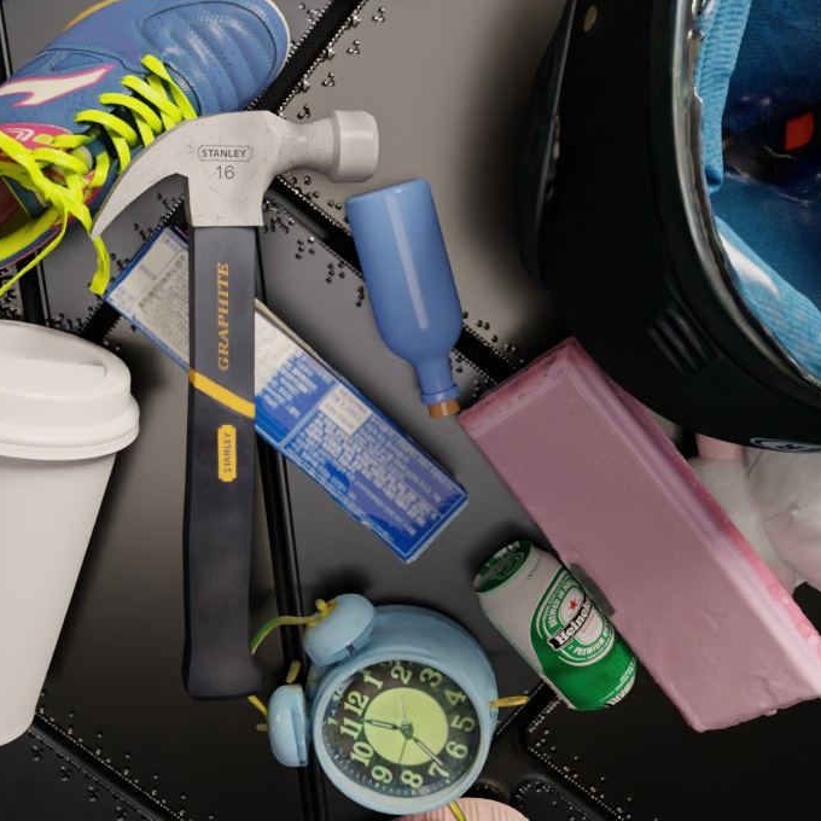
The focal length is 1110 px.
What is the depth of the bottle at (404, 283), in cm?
61.8
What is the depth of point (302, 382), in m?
0.595
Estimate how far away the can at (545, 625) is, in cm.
64.7
